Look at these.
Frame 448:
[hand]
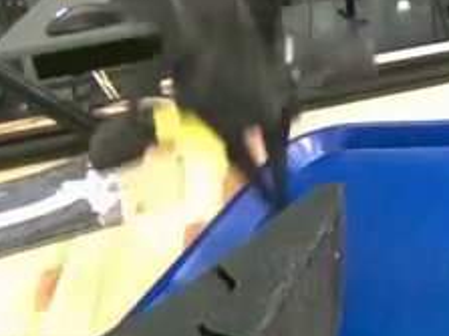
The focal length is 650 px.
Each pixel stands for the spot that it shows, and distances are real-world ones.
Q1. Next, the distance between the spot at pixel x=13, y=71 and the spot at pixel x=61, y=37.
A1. 14.4 inches

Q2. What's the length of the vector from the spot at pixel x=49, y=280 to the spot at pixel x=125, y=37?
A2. 24.5 inches

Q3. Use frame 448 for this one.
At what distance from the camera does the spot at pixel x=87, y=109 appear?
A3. 30.4 inches

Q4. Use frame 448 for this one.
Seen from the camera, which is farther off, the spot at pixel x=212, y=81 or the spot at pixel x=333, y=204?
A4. the spot at pixel x=212, y=81

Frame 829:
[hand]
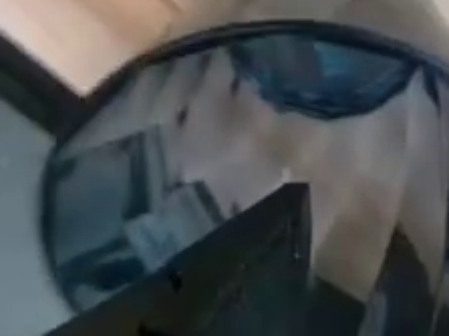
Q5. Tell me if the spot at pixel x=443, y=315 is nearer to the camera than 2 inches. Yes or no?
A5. no

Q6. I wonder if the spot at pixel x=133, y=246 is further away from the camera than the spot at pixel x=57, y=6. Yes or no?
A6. no

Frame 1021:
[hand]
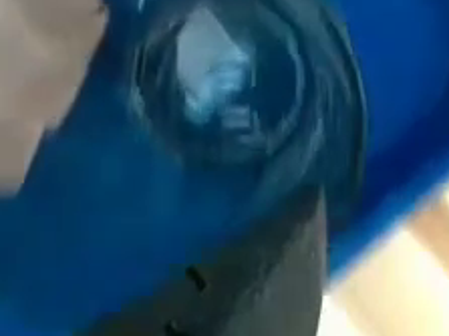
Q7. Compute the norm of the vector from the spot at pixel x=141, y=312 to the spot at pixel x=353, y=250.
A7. 6.5 inches

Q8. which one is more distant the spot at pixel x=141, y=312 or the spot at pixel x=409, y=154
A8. the spot at pixel x=409, y=154

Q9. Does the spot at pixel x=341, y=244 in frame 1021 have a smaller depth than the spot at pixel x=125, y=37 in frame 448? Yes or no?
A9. yes

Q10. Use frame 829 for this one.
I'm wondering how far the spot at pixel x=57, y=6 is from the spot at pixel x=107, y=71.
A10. 1.0 inches

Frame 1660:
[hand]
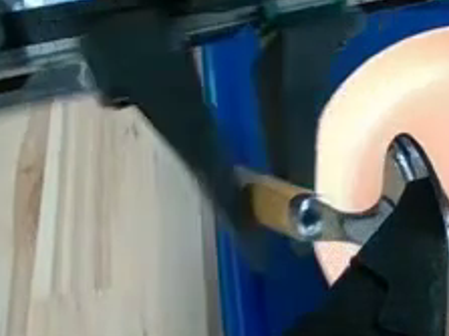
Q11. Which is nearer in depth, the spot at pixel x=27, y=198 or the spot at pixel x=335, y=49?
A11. the spot at pixel x=335, y=49

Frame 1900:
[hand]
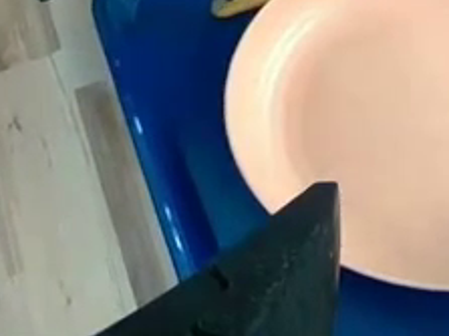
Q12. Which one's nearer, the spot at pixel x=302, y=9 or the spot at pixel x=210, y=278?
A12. the spot at pixel x=210, y=278

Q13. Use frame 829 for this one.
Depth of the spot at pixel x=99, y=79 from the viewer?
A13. 9.3 inches

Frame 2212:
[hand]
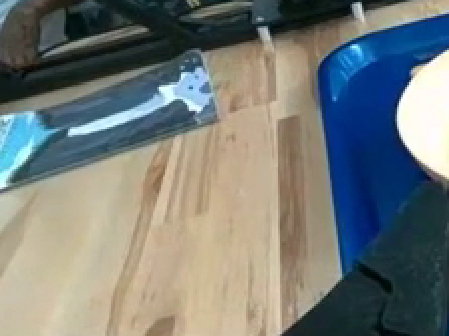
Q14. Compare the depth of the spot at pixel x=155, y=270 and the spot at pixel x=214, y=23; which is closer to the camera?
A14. the spot at pixel x=155, y=270

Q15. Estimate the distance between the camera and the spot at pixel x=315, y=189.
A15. 16.9 inches

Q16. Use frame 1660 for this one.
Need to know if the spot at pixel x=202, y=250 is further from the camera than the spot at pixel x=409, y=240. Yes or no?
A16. yes

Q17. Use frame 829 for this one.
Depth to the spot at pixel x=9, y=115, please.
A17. 9.9 inches

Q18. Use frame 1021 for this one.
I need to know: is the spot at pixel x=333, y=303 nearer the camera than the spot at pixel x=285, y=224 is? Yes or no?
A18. no

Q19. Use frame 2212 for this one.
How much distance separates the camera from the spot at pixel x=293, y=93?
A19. 22.6 inches

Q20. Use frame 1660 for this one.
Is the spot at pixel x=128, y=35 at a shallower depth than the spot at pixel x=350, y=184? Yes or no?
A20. yes

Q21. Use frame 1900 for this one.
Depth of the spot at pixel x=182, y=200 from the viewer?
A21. 15.1 inches

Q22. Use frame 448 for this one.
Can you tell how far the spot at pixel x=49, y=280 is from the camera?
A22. 20.6 inches

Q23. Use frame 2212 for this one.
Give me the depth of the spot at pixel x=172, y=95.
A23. 25.1 inches

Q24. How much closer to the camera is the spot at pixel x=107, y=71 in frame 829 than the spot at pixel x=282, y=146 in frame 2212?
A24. 10.3 inches

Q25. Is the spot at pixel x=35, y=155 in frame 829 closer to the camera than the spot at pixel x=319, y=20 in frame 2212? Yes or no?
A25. yes

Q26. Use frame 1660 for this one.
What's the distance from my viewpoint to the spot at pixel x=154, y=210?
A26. 15.6 inches

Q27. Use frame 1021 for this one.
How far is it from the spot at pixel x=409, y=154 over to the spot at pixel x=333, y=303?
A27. 2.6 inches

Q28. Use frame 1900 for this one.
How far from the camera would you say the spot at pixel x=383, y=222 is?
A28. 13.4 inches

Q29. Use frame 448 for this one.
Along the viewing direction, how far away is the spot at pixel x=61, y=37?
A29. 43.3 inches

